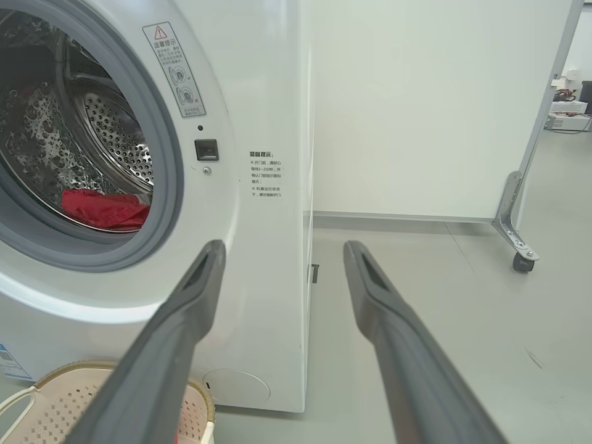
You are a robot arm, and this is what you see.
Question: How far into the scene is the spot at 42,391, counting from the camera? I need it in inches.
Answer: 16.2

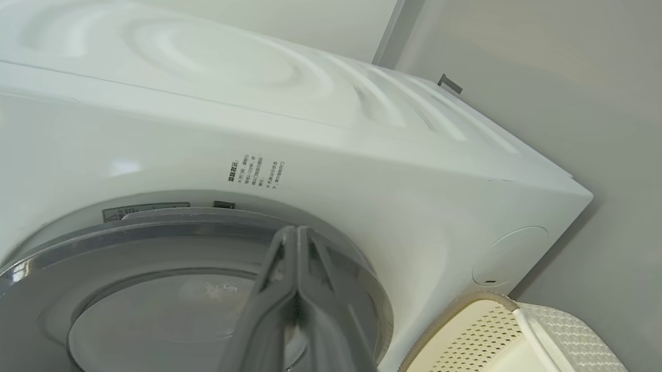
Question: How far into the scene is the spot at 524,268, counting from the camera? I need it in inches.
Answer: 20.7

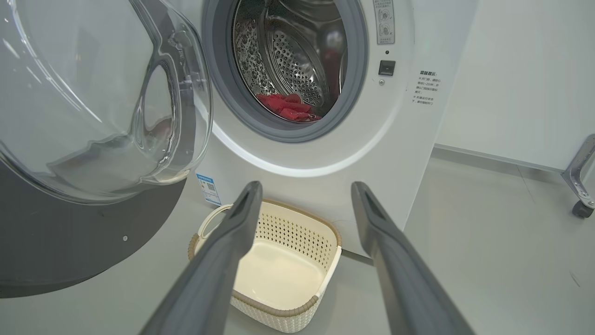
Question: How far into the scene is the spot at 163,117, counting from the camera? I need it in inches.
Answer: 11.7

